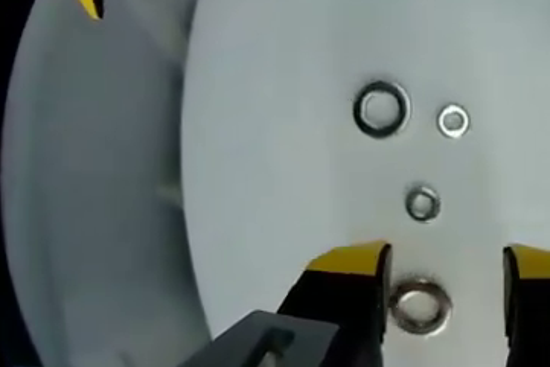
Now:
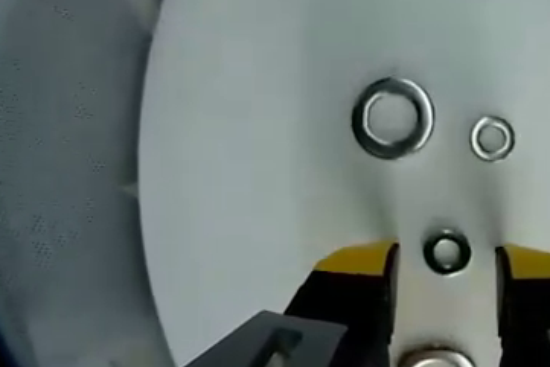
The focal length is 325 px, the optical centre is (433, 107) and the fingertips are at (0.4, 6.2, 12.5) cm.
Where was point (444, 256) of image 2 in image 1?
[420, 206]
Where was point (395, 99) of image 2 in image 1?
[383, 96]
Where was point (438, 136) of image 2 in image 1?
[414, 120]
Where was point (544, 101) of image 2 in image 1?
[494, 93]
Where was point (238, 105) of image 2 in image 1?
[265, 106]
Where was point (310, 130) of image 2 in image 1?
[322, 120]
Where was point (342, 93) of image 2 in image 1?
[342, 91]
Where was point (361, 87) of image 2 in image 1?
[358, 87]
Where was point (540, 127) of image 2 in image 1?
[494, 113]
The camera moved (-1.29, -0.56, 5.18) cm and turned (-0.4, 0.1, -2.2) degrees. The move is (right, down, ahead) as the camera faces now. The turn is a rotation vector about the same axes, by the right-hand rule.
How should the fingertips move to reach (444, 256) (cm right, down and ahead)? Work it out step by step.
Same point in image 1: (420, 206)
Lens distortion: too large to triangulate
Depth by eye ≈ 11.8 cm
Right of the camera ≈ 0.4 cm
Down from the camera ≈ 5.8 cm
Offset = (right, down, depth) − fingertips = (0.4, 5.8, 11.8) − (0.4, 6.2, 12.5) = (0.0, -0.4, -0.7) cm
Would closing now pinch that exact spot? yes
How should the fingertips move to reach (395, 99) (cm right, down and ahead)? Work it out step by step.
Same point in image 1: (383, 96)
Lens distortion: small
With the camera's turn undone = (383, 96) rotated by (0.4, -0.1, 2.2) degrees = (383, 92)
Disparity in x = 383 − 395 = -12 px
Pixels from centre = 383 − 433 = -50 px
Depth = (focal length × move right − pixels from centre × move ahead) ÷ disparity = (325 × (-1.29) − (-50) × 5.18) ÷ (-12) = (-419.25 − (-259)) ÷ (-12) = -160.25 ÷ (-12) = 13.4 cm
Right of the camera = (x − centre x) × depth ÷ focal length = (395 − 433) × 13.4 ÷ 325 = -1.6 cm
Down from the camera = (y − centre y) × depth ÷ focal length = (99 − 107) × 13.4 ÷ 325 = -0.3 cm
Offset = (right, down, depth) − fingertips = (-1.6, -0.3, 13.4) − (0.4, 6.2, 12.5) = (-2.0, -6.5, 0.9) cm
Would closing now pinch that exact spot? no
